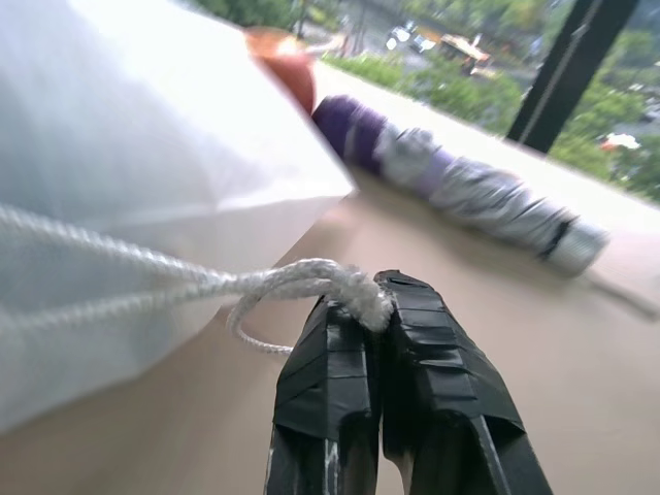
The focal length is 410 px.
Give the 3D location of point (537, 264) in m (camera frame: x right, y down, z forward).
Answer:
(0.149, 0.013, 0.283)

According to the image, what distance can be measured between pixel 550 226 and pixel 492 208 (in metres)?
0.038

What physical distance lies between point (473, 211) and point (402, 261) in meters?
0.069

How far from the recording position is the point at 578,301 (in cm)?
26.1

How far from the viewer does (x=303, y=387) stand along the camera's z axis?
6.2cm

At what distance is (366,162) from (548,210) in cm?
13.1

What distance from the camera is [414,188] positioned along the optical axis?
0.993ft

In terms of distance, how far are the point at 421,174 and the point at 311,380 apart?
0.250m

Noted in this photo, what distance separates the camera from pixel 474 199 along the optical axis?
27.8cm

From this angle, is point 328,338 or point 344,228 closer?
point 328,338

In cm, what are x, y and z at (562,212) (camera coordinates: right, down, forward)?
(15.6, -2.2, 26.5)

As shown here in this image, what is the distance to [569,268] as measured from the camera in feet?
0.905

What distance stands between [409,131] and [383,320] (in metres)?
0.250

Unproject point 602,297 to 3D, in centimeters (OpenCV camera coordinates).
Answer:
(18.6, 3.4, 27.0)

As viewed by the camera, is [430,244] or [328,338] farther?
[430,244]

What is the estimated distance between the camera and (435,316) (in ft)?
0.233

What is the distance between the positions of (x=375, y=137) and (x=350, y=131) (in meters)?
0.022

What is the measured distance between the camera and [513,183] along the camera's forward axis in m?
0.274

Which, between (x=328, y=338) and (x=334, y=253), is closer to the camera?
(x=328, y=338)

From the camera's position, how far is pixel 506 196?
27.1 centimetres

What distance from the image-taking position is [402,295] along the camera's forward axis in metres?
0.075
